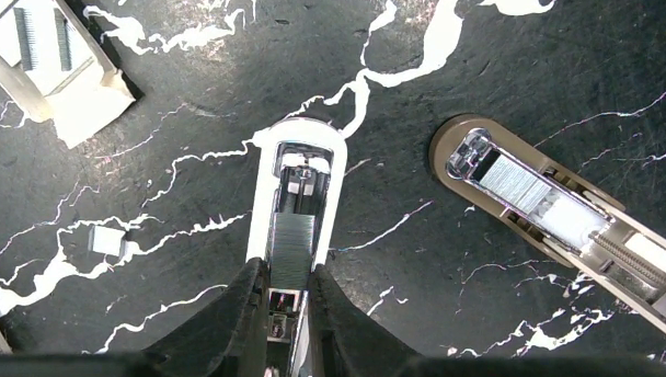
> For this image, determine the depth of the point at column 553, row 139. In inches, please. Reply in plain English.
The camera is separated from the point at column 553, row 139 by 7.1 inches.
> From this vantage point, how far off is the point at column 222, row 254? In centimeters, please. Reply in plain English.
The camera is separated from the point at column 222, row 254 by 18.3 centimeters.
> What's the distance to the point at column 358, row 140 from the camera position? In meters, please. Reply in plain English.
In camera coordinates, the point at column 358, row 140 has a depth of 0.173 meters.
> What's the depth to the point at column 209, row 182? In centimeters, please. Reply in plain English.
The z-distance from the camera to the point at column 209, row 182 is 17.3 centimeters.
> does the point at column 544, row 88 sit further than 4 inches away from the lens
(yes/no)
Yes
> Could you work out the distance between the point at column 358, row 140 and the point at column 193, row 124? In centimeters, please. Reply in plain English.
In the real scene, the point at column 358, row 140 and the point at column 193, row 124 are separated by 5.9 centimeters, point to point.
